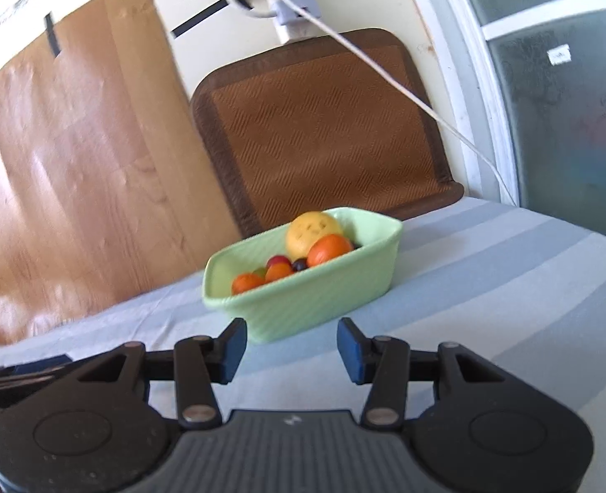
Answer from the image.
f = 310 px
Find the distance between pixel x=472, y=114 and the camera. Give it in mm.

458 mm, roughly.

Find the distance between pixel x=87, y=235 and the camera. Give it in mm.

465 mm, roughly.

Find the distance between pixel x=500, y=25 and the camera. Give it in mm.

290 mm, roughly.

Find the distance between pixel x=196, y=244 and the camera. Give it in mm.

501 mm, roughly.

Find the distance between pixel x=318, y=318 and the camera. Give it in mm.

239 mm, roughly.

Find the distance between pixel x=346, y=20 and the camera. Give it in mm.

424 mm, roughly.

